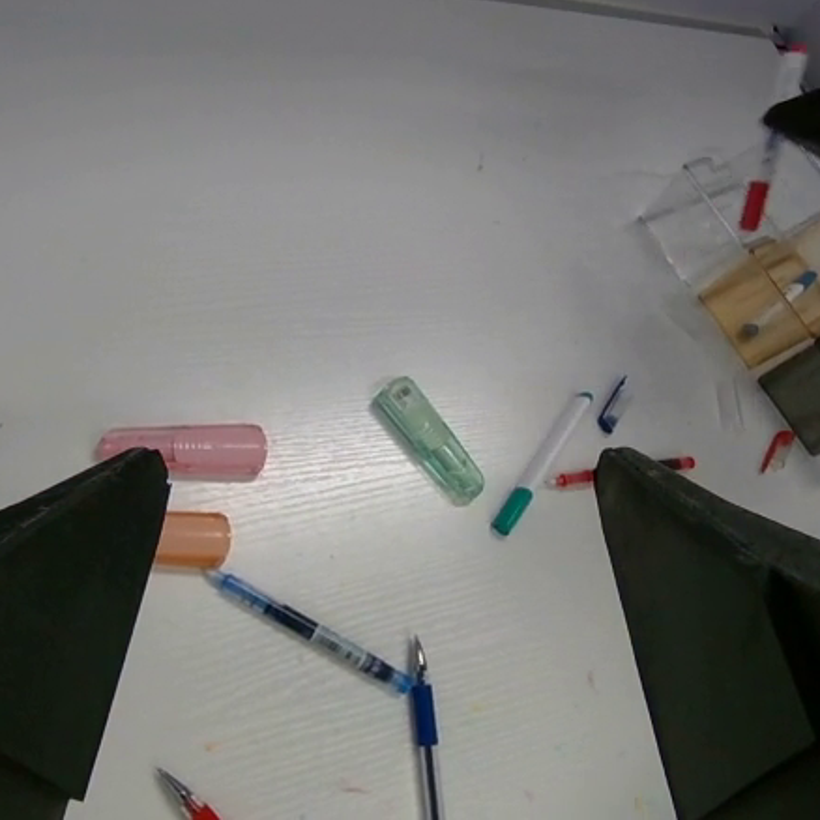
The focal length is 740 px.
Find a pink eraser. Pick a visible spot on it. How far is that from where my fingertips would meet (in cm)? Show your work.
Where the fingertips would meet: at (379, 461), depth ≈ 14.9 cm
Pink eraser: at (208, 450), depth ≈ 37.8 cm
Ahead = object depth - fingertip depth = 37.8 - 14.9 = 22.9 cm
Right of the fingertips ≈ -9.7 cm
Down from the fingertips ≈ 1.9 cm
Total distance = sqrt(ahead^2 + right^2 + down^2) = sqrt(22.9^2 + (-9.7)^2 + 1.9^2) = 24.9 cm
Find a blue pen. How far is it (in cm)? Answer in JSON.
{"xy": [422, 697], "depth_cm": 37.0}
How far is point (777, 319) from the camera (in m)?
0.54
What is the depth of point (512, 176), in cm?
56.6
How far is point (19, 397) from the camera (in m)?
0.37
